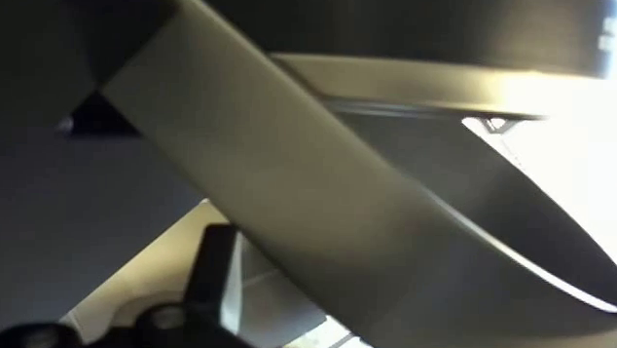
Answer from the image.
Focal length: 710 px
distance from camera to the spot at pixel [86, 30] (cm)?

around 13.9 cm

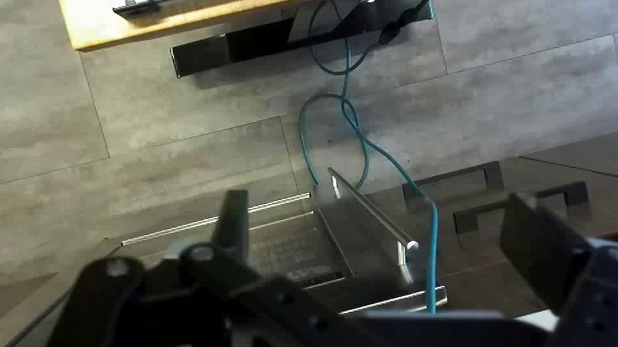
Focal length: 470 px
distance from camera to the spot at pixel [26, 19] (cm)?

around 116.6 cm

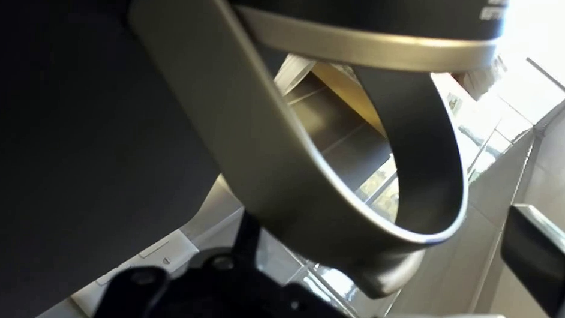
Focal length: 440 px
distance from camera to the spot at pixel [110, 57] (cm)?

around 13.7 cm

